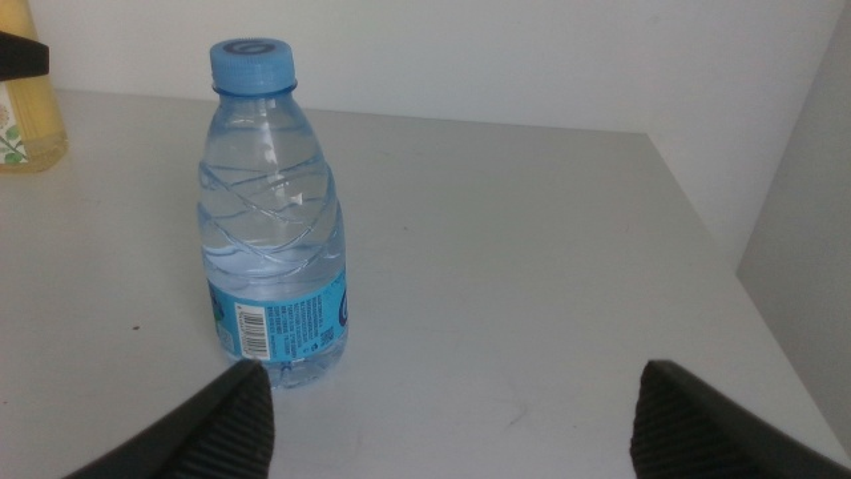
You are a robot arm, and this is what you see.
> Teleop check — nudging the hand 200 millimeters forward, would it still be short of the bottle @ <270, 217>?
No.
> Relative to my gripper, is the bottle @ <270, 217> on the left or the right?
Left.
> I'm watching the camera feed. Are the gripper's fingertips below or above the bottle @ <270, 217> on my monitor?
Below.
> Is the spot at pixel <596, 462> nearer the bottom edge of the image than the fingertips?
Yes.
